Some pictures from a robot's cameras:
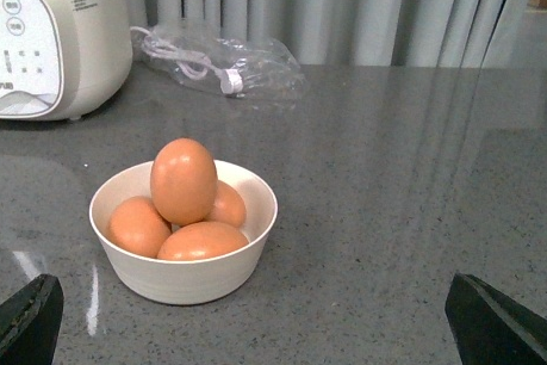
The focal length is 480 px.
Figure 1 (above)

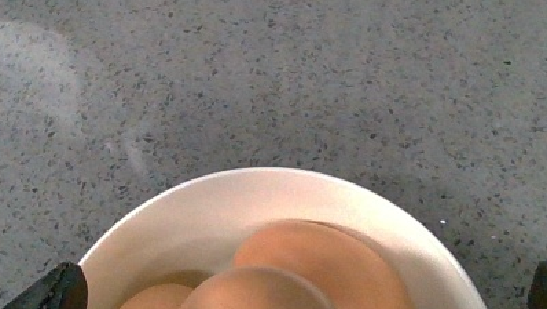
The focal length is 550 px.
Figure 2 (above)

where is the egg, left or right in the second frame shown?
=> right
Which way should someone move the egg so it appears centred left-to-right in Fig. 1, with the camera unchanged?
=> right
